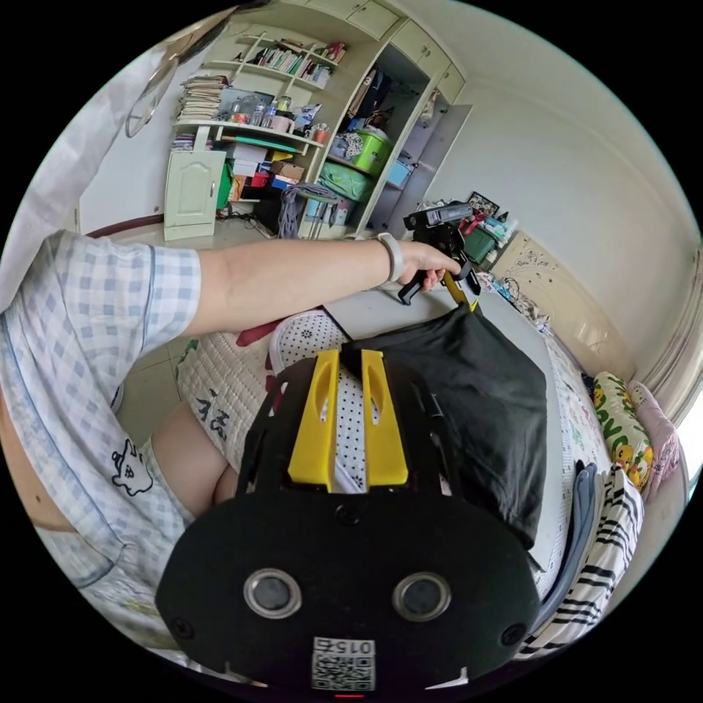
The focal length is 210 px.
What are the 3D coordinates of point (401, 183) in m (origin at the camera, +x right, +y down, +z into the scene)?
(0.660, -2.346, 2.187)

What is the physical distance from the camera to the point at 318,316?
254 millimetres

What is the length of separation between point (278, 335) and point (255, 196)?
2.370m

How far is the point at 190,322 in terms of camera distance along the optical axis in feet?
0.515

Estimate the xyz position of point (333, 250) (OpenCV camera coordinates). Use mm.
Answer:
(-23, -123, 222)

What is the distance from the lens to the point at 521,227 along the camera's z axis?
61.38 inches

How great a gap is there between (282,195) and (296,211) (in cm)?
24.1

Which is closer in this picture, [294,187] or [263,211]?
[294,187]

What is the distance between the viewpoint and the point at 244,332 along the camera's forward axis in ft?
0.727

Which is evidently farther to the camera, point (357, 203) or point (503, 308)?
point (357, 203)

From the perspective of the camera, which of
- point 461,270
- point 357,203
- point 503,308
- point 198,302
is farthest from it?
point 357,203

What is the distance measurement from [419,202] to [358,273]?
2800 mm

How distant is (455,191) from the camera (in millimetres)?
1845

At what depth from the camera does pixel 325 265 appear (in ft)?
0.714

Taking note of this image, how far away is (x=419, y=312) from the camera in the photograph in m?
0.366

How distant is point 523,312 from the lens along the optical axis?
4.635 feet

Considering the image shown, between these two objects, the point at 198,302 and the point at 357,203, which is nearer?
the point at 198,302

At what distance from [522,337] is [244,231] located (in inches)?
91.00

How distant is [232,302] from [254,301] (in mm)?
22

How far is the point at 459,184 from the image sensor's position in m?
1.776

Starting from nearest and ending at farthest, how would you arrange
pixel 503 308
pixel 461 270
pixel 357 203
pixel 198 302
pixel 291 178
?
pixel 198 302 → pixel 461 270 → pixel 503 308 → pixel 291 178 → pixel 357 203

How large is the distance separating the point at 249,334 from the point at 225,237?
186.9 centimetres

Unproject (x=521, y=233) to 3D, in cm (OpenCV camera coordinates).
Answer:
(185.3, -135.3, 157.1)
